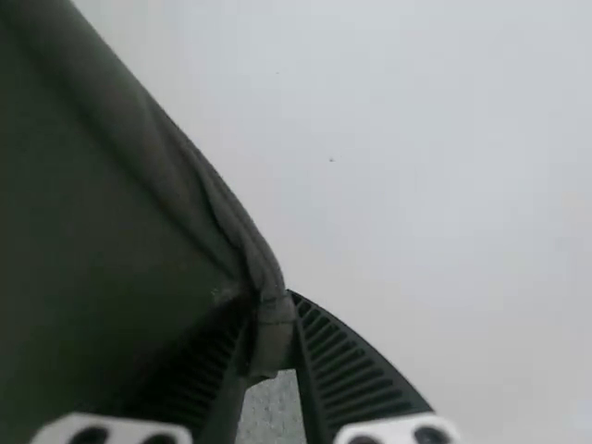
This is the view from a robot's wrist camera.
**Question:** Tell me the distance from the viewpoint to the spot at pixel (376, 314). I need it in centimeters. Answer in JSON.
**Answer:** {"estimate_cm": 38.9}

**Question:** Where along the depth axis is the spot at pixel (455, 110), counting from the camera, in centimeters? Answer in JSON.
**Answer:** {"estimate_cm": 30.1}

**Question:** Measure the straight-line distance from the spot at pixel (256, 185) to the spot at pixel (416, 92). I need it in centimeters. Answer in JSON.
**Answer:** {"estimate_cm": 14.3}

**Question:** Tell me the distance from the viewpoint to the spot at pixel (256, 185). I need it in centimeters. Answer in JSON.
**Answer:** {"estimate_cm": 34.6}

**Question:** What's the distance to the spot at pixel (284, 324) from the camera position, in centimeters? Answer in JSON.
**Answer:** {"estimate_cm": 11.9}

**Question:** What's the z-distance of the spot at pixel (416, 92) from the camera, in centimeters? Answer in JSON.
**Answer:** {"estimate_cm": 29.8}

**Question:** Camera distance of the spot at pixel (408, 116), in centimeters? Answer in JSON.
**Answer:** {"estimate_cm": 30.7}

